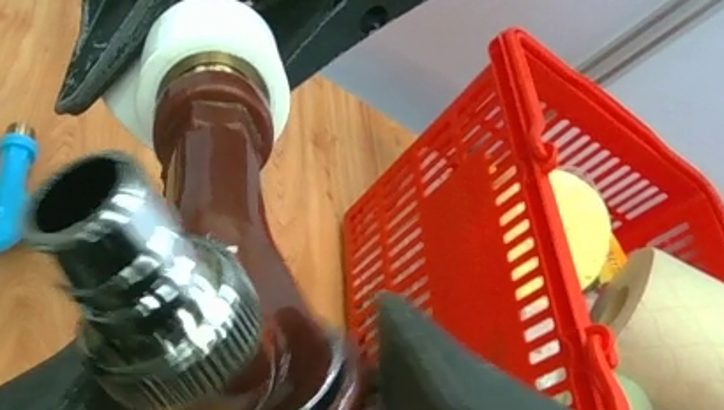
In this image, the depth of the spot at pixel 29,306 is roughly 0.457 metres.
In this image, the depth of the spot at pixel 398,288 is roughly 0.615 metres.
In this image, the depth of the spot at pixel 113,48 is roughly 0.195 metres.
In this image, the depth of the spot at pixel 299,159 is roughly 0.748 metres.
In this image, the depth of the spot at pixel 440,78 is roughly 0.954 metres.
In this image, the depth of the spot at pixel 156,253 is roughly 0.084 metres.
